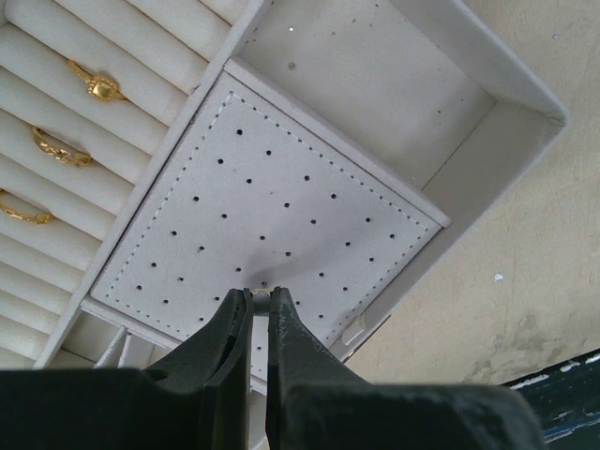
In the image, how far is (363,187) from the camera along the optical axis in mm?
145

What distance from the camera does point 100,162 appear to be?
5.53 inches

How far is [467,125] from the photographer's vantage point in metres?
0.172

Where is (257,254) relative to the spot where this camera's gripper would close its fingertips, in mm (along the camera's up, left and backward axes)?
(15, 3, -6)

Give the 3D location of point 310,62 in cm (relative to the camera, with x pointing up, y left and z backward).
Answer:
(6.3, -0.4, -15.6)

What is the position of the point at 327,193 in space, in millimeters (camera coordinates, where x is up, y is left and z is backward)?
(11, -10, -145)

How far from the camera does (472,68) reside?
15.3 centimetres

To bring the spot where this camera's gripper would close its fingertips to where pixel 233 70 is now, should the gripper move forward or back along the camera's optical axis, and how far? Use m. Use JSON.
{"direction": "back", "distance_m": 0.024}

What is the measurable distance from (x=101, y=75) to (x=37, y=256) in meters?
0.076

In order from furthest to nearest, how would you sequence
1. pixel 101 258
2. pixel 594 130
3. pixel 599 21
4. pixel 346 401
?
pixel 594 130 → pixel 599 21 → pixel 101 258 → pixel 346 401

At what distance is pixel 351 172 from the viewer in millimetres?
142

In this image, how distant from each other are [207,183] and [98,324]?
109 millimetres

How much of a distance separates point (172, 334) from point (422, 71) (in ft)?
0.480

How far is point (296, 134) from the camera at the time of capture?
135 millimetres

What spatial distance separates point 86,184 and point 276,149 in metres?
0.070

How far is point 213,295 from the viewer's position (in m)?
0.159

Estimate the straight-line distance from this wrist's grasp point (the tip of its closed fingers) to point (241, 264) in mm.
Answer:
16

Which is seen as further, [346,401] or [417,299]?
[417,299]

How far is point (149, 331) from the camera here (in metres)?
0.160

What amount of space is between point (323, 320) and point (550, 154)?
0.163 meters

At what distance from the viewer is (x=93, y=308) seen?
6.03 inches

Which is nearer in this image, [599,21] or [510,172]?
[510,172]

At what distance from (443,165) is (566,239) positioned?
0.133m

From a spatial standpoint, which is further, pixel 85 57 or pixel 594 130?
pixel 594 130

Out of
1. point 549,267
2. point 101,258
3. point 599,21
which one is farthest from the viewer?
point 549,267

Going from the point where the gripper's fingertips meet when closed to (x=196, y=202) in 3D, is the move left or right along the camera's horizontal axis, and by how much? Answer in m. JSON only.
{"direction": "left", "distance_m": 0.024}

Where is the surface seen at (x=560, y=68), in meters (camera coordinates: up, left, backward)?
(0.079, -0.132, -0.209)
